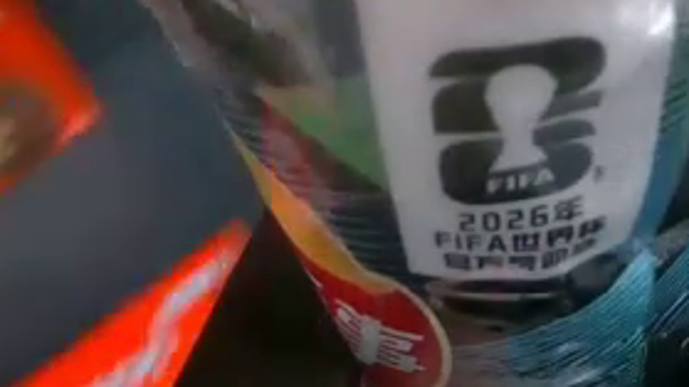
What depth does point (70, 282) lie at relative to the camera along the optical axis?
14.23 inches

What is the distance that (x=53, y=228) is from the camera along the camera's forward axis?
380 mm

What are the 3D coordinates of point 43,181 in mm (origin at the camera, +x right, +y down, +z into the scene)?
(-140, -6, 397)

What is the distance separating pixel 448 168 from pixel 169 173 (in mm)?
346

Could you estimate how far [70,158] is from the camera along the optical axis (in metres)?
0.402

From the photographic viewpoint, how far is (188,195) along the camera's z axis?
0.378 m

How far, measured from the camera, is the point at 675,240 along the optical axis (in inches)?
2.35

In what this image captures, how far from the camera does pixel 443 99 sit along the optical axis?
0.152 feet

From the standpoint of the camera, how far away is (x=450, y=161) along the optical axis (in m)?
0.051

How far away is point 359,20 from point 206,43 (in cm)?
1.2

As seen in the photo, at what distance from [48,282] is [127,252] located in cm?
3.5

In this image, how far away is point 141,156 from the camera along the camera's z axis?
0.395m

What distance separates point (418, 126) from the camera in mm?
48

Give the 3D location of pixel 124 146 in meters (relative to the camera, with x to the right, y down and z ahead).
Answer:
(-0.104, -0.023, 0.400)

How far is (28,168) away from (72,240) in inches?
2.07

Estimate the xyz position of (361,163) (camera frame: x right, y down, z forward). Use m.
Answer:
(0.001, -0.002, 0.053)
